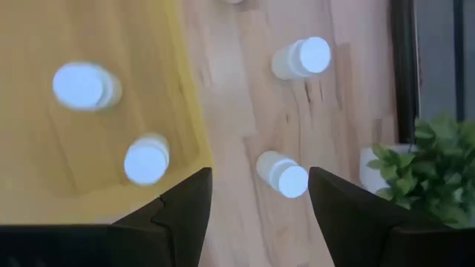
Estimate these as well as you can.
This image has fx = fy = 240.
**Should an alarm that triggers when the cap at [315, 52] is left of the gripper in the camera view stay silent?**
yes

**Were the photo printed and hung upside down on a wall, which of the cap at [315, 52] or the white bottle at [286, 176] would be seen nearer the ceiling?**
the white bottle

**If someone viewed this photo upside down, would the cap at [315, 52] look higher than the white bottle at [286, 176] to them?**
no

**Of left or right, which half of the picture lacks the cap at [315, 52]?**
left

